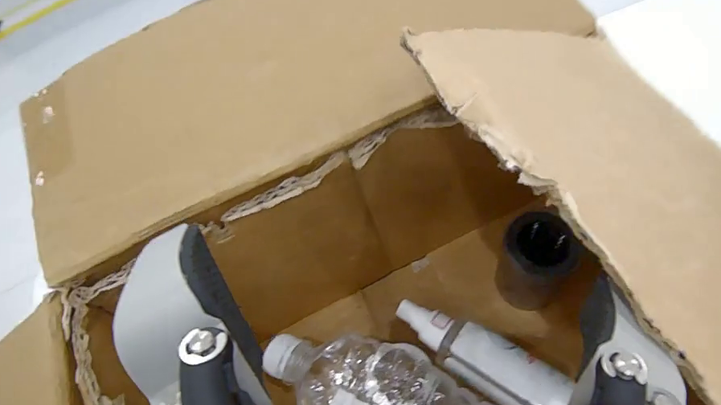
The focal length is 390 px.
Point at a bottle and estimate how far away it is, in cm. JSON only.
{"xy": [487, 362], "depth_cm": 24.1}
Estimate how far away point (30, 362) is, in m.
0.159
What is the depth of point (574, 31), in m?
0.197
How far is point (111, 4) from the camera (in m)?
1.812
